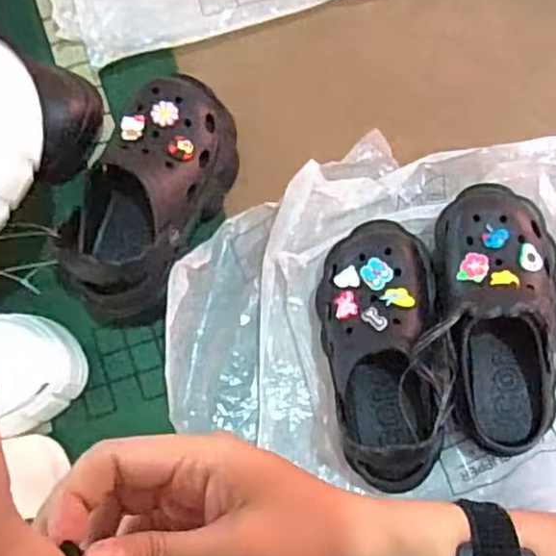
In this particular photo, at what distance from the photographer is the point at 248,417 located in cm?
64.7

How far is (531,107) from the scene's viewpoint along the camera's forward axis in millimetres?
677

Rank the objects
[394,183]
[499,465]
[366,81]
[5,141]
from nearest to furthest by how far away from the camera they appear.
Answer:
[5,141]
[499,465]
[394,183]
[366,81]

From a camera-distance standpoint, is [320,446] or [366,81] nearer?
[320,446]

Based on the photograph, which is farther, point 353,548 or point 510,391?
point 510,391

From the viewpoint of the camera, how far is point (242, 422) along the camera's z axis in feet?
2.117

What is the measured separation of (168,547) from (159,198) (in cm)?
43.3

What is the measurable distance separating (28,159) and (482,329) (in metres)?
0.388

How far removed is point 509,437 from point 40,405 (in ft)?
1.395

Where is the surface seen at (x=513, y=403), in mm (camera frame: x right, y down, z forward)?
(209, 111, 553)

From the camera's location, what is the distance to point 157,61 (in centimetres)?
76.1

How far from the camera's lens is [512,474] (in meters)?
0.577

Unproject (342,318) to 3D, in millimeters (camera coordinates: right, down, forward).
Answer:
(59, 37, 583)

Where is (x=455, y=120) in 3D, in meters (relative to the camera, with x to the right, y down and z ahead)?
(0.191, -0.166, 0.705)

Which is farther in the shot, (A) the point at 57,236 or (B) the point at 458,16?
(B) the point at 458,16

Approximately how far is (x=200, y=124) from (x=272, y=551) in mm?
501

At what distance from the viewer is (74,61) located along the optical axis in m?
0.752

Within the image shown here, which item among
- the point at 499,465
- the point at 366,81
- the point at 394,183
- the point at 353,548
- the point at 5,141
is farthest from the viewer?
the point at 366,81

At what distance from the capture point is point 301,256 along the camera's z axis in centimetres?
64.7

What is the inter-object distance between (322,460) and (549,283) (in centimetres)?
27.2

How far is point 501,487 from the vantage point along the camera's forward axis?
0.573 metres

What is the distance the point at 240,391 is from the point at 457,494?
0.765 ft

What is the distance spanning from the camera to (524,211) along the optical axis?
0.580 m
